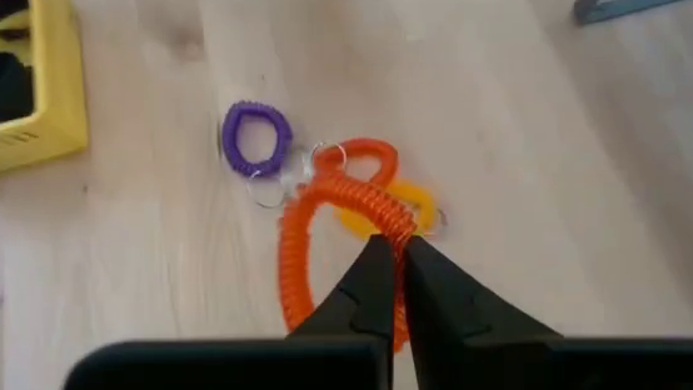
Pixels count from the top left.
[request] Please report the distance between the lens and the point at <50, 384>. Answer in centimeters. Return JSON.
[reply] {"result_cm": 23}
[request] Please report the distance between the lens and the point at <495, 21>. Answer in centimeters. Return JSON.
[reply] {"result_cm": 29}
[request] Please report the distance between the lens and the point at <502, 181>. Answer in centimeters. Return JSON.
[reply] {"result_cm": 25}
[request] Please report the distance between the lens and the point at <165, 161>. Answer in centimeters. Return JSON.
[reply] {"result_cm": 27}
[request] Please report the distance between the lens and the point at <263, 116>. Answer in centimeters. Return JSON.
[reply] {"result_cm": 27}
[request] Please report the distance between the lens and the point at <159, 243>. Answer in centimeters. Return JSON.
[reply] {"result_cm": 25}
